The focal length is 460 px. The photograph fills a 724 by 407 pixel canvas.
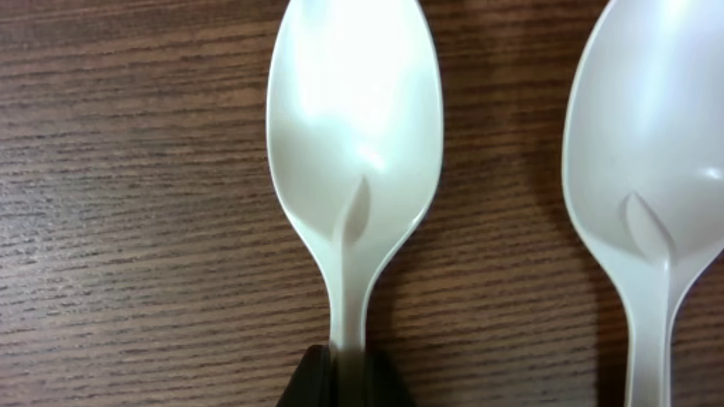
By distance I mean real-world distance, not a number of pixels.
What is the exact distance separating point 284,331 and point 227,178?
36 millimetres

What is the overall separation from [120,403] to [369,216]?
0.231 feet

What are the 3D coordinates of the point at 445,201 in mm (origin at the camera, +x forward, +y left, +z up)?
(101, -18, 0)

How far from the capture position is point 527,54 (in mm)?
102

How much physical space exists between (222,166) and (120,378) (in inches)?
2.08

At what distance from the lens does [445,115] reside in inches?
3.99

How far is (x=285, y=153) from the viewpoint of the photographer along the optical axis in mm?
95

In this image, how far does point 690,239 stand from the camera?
0.09 m

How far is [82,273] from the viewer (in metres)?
0.10

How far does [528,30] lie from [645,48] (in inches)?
0.97

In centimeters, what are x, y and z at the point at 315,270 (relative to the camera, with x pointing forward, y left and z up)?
(10.1, 1.0, -1.5)

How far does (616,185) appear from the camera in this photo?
90mm

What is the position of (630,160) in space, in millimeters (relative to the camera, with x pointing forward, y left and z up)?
(90, -52, 8)

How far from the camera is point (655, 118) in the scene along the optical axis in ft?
0.29

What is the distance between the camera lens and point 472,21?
10.3 cm

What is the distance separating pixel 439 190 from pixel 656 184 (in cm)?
4.2

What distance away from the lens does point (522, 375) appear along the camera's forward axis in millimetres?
99

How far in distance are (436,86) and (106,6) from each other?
0.08m
